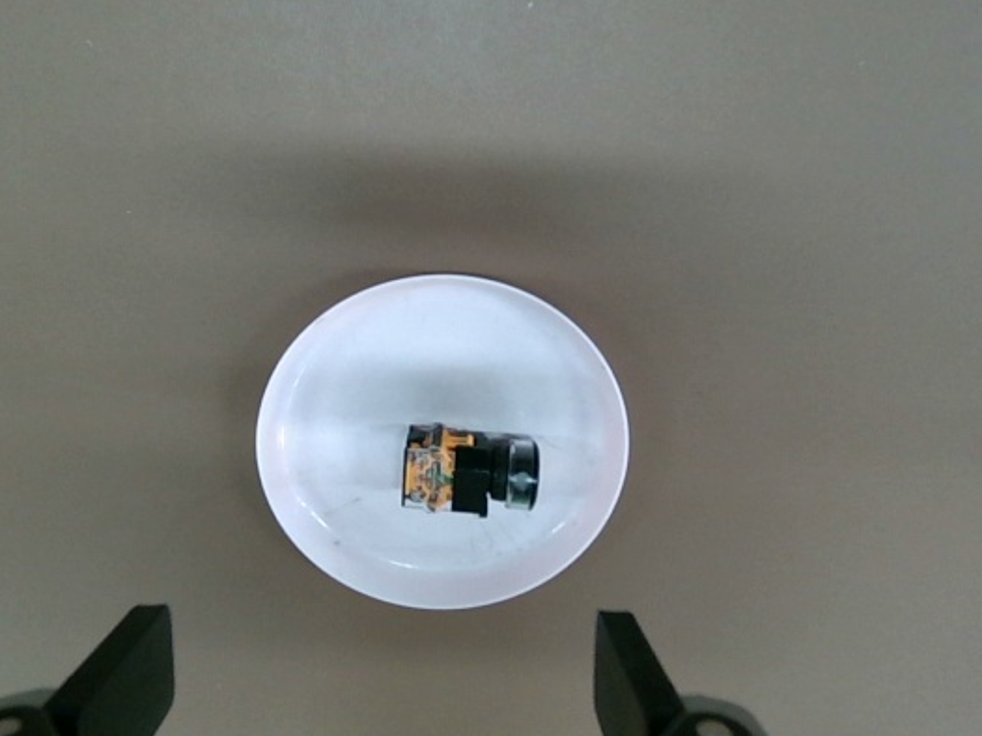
> To drag the small pinkish-white plate at 340,400 away from the centre of the photo, which way should it be pulled, right or left?
left
> To push the small pinkish-white plate at 340,400 off the nearer of the photo's left and right edges, which side of it do I poke, right or left?
right
